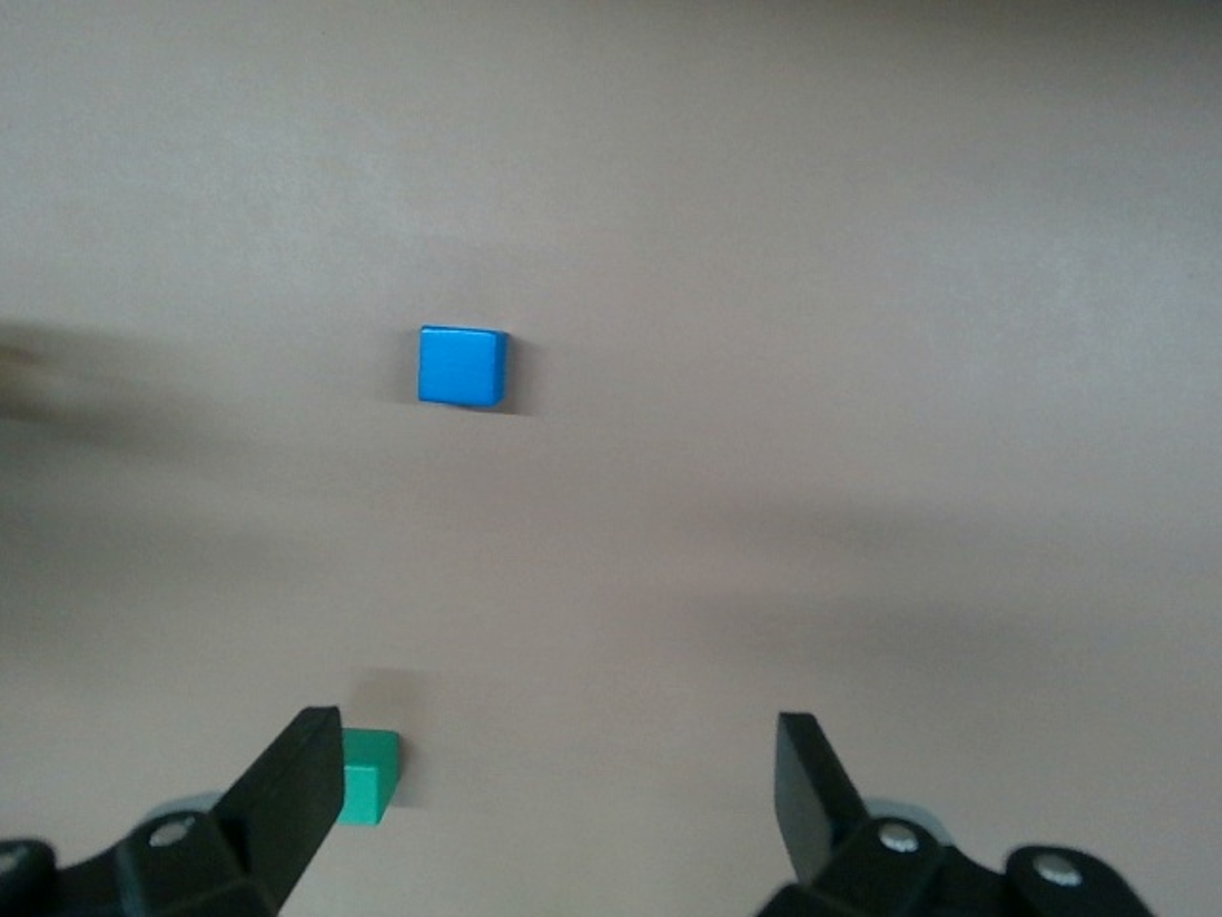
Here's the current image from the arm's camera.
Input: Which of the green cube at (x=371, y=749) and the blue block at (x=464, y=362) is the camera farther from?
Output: green cube
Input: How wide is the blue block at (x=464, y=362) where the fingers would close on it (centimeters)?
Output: 5.5
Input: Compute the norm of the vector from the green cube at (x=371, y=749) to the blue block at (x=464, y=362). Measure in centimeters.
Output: 30.7
